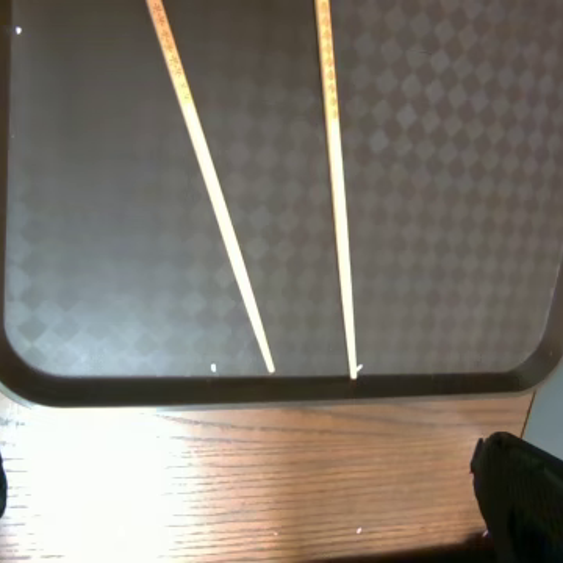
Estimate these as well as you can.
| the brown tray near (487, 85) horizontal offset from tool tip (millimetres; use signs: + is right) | 164 |
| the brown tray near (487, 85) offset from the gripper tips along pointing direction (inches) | 11.1 |
